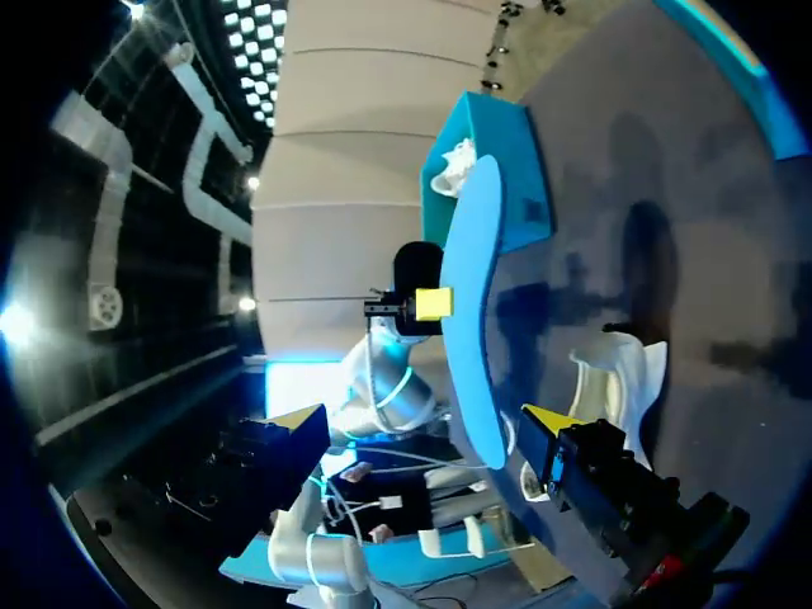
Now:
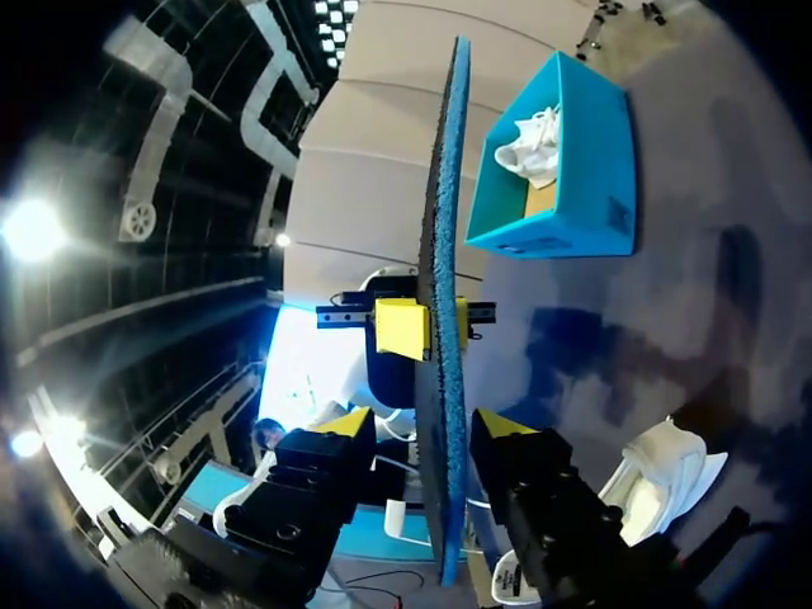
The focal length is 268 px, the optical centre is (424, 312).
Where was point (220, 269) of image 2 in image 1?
[195, 343]
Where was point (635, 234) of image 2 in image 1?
[550, 219]
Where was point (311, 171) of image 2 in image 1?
[268, 231]
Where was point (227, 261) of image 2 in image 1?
[200, 334]
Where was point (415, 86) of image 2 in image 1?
[349, 129]
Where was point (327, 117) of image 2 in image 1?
[273, 175]
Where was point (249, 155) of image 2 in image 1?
[196, 224]
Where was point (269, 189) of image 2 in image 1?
[222, 256]
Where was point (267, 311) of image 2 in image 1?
[249, 377]
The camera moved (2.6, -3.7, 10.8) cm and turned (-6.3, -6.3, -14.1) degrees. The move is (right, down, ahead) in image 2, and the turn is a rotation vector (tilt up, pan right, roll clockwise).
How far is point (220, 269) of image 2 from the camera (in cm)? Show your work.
Same point in image 1: (195, 343)
Lens distortion: too large to triangulate
Depth by eye: about 365.2 cm
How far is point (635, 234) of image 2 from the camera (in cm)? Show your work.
Same point in image 1: (550, 219)
Lens distortion: too large to triangulate
Depth by eye: about 26.1 cm
